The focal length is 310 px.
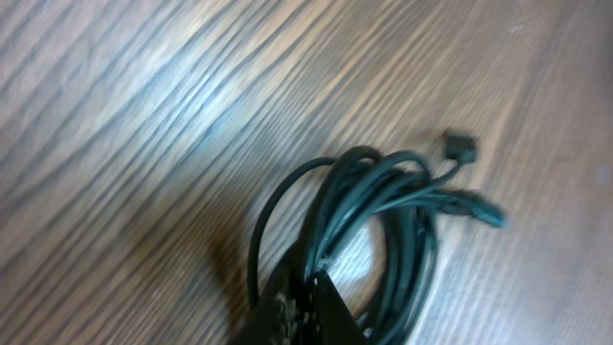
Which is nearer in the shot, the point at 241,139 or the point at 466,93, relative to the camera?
the point at 241,139

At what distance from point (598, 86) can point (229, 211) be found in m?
0.25

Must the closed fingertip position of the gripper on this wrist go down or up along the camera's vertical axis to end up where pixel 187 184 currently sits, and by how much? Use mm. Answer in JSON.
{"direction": "up", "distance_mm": 29}

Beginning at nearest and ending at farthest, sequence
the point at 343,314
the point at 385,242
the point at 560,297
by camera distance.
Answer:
the point at 343,314
the point at 385,242
the point at 560,297

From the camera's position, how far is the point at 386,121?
0.16 meters

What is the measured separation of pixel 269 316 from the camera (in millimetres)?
63

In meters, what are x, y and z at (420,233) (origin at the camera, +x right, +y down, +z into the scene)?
(0.059, 0.031, 0.162)

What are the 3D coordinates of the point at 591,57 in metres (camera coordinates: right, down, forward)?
(0.191, -0.078, 0.207)

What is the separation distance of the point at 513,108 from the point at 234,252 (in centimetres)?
18.2

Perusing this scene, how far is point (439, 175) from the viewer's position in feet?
0.56

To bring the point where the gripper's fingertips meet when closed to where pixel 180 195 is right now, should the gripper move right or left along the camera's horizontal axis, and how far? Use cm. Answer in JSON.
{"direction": "left", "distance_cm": 5.3}

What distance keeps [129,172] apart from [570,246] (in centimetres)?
26.2

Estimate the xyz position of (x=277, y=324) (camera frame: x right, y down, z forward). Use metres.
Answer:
(-0.006, 0.030, 0.061)

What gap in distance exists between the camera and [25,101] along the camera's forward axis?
4.61 inches

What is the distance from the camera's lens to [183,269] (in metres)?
0.13

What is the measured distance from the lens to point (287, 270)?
0.288 ft

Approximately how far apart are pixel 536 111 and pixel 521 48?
0.132 ft

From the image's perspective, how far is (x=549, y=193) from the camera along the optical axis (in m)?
0.20

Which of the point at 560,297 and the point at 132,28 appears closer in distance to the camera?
the point at 132,28

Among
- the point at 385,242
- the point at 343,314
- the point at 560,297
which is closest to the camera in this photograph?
the point at 343,314

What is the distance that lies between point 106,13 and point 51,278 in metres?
0.11

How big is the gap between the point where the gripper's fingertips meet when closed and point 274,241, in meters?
0.05

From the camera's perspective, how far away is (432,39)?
17.0 centimetres

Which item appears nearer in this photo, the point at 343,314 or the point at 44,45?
the point at 343,314

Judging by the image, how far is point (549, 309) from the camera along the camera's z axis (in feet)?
0.65

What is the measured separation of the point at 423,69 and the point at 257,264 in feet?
0.44

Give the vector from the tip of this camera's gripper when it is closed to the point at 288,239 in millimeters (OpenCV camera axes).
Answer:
(-8, -3, 52)
